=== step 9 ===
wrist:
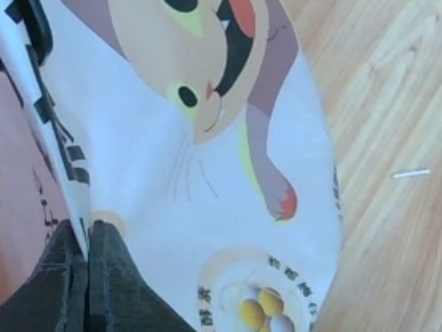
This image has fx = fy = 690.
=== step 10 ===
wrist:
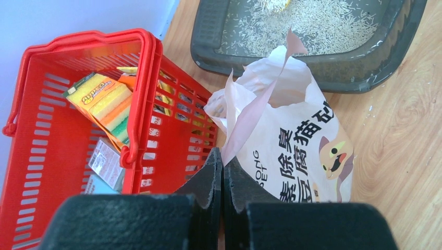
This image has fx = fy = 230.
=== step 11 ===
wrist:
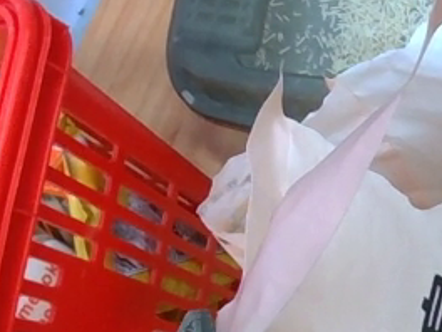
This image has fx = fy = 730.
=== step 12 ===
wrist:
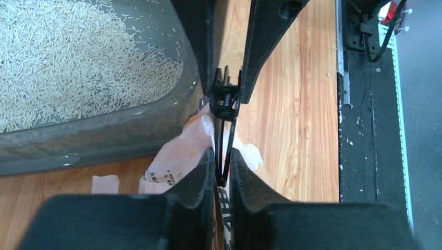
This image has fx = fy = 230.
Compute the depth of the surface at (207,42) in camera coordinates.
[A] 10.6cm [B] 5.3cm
[A]
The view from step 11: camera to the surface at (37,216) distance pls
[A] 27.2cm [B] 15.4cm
[A]
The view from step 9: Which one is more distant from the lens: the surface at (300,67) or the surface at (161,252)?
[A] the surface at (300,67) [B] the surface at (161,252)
[A]
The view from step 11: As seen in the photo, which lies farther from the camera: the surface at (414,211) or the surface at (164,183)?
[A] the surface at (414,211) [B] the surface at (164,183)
[B]
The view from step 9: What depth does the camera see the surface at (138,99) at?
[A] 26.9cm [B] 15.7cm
[B]
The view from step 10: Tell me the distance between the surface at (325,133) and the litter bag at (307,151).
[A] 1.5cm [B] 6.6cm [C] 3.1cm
[C]
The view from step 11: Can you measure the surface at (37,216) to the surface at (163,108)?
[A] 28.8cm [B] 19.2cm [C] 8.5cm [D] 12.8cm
[A]
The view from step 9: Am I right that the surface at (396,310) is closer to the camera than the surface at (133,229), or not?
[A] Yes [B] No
[B]
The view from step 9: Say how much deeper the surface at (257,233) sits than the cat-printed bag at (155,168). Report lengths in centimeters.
2.8cm
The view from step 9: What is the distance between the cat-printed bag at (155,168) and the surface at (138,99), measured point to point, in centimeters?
1.7cm
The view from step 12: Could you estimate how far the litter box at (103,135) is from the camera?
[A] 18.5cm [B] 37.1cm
[A]
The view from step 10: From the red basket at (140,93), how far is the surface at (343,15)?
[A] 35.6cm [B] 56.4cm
[A]
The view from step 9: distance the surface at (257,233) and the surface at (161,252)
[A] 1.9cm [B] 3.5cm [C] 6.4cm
[B]
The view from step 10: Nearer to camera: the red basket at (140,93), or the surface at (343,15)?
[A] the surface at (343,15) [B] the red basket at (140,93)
[B]
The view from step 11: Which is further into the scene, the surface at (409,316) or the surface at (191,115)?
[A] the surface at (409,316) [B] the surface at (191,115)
[B]
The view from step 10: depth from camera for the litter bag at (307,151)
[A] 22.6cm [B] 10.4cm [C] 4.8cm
[A]
